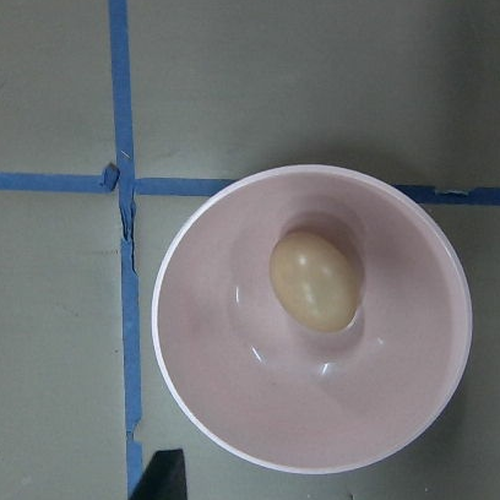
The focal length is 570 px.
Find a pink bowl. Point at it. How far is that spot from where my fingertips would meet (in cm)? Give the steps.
Where the fingertips would meet: pixel (354, 462), depth ~ 16.0 cm
Pink bowl: pixel (298, 398), depth ~ 31.4 cm
Ahead = object depth - fingertip depth = 31.4 - 16.0 = 15.4 cm
Right of the fingertips ~ -2.0 cm
Down from the fingertips ~ 2.1 cm
Total distance = sqrt(ahead**2 + right**2 + down**2) = sqrt(15.4**2 + (-2.0)**2 + 2.1**2) = 15.7 cm
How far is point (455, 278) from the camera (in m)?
0.27
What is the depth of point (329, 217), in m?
0.30
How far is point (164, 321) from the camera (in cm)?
26.8
